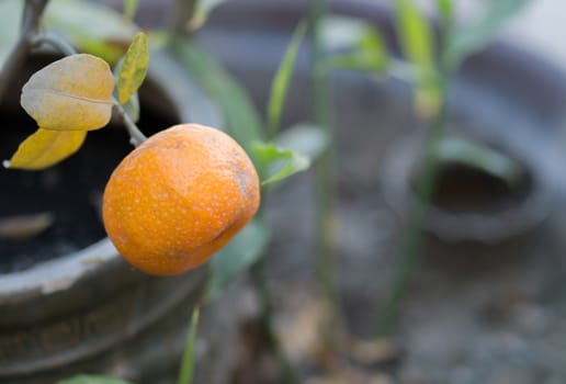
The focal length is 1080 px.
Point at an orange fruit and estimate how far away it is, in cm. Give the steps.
Pixel: (179, 199)
Endpoints: (116, 248), (242, 149)
Apparent size = √((242 − 116)² + (248 − 149)²) = 160 px
True size ≈ 5.4 cm
Depth = focal length × true size / apparent size = 1080 × 5.4 / 160 = 36.5 cm
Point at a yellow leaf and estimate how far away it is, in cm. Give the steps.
Pixel: (70, 94)
Endpoints: (22, 105), (113, 83)
Apparent size = √((113 − 22)² + (105 − 83)²) = 94 px
True size ≈ 3.2 cm
Depth = focal length × true size / apparent size = 1080 × 3.2 / 94 = 36.8 cm
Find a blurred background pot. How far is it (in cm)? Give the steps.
Pixel: (471, 187)
Endpoints: (383, 173), (550, 202)
Apparent size = √((550 − 383)² + (202 − 173)²) = 169 px
True size ≈ 12.1 cm
Depth = focal length × true size / apparent size = 1080 × 12.1 / 169 = 77.3 cm
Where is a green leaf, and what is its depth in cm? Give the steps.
Pixel: (223, 94)
Endpoints: (182, 38), (261, 171)
Apparent size = √((261 − 182)² + (171 − 38)²) = 155 px
True size ≈ 7.1 cm
Depth = focal length × true size / apparent size = 1080 × 7.1 / 155 = 49.5 cm
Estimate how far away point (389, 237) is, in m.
0.80
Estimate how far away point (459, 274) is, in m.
0.76
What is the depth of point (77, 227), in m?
0.50
